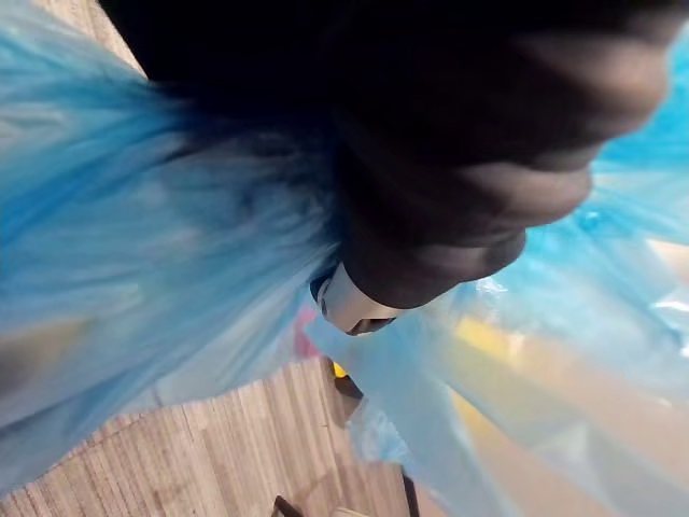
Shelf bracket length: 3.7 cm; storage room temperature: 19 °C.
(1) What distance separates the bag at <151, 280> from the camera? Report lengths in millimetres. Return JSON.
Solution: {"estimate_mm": 103}
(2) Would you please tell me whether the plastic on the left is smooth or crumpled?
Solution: It is crumpled, with many creases.
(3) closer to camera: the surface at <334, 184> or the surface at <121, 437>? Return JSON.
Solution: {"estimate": "surface at <334, 184>"}
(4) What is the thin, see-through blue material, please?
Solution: It appears to be plastic sheeting or a plastic bag.
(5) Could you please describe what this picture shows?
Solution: It is a close-up, slightly blurry view of translucent blue plastic around a dark, ridged object with a silvery tip, above a surface with a striped wood-grain look.
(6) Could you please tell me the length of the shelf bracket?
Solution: 3.7 cm
